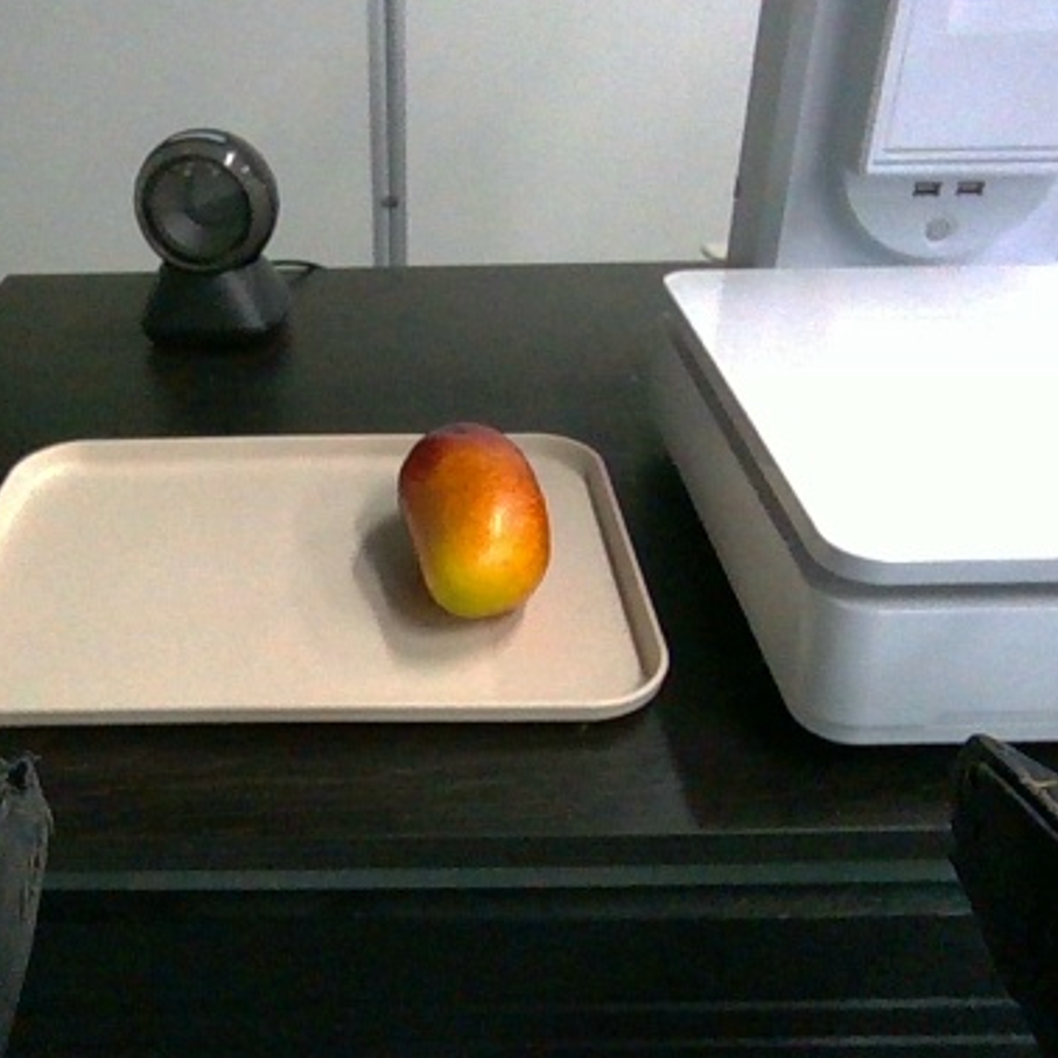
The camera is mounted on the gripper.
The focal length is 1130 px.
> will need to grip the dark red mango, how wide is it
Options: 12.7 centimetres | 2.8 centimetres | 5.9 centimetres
5.9 centimetres
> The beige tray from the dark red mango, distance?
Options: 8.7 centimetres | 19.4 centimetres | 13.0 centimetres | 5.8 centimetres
13.0 centimetres
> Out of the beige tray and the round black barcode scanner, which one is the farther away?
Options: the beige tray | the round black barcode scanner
the round black barcode scanner
